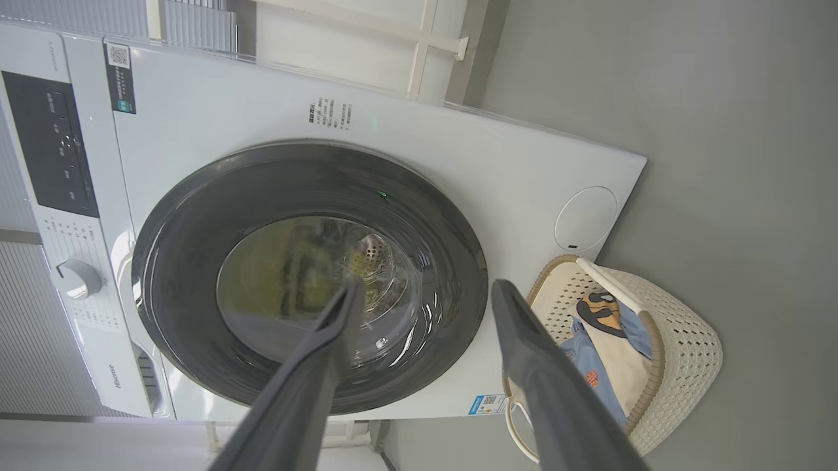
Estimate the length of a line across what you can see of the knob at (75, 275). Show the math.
Real span ≈ 5.4 cm
Edge pixels: (67, 259), (86, 297)
Apparent span = √((86 − 67)² + (297 − 259)²) = 42 px
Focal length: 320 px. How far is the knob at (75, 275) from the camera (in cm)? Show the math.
Distance from the camera = focal length × real span / apparent span = 320 × 5.4 / 42 = 41.1 cm
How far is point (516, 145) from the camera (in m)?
0.421
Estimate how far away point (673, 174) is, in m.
0.456
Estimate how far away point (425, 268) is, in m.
0.469
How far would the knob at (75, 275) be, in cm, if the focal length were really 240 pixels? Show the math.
Distance from the camera = focal length × real span / apparent span = 240 × 5.4 / 42 = 30.9 cm
